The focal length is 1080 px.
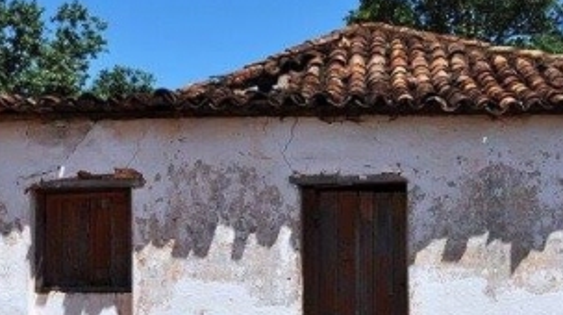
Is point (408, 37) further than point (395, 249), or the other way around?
point (408, 37)

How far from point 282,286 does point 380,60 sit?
285 cm

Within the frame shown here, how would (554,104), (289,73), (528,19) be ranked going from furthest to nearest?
(528,19), (289,73), (554,104)

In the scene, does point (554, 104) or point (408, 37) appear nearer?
point (554, 104)

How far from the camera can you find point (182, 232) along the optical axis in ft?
31.6

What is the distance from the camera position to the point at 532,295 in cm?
923

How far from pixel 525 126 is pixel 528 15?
18.5 metres

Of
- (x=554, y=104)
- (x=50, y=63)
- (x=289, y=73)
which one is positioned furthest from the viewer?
(x=50, y=63)

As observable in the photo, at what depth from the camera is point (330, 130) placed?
9558 mm

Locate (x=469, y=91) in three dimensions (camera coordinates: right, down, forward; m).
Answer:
(1.67, -0.59, 9.55)

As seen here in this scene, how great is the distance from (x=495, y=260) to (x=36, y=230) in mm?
4100

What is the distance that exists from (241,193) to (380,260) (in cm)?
139

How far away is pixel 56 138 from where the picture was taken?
32.3 feet

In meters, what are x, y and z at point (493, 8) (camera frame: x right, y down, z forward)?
(5.28, -3.72, 26.67)

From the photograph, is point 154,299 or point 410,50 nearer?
point 154,299

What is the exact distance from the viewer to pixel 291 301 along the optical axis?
9.49 m

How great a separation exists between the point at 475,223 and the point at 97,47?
12.4m

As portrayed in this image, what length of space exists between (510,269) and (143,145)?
3.43 m

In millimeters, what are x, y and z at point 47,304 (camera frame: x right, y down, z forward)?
(-2084, 1318, 9836)

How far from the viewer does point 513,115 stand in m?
9.30

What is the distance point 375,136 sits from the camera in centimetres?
951

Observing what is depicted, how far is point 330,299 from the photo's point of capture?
9.76 metres

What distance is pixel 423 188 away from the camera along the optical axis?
9422 millimetres
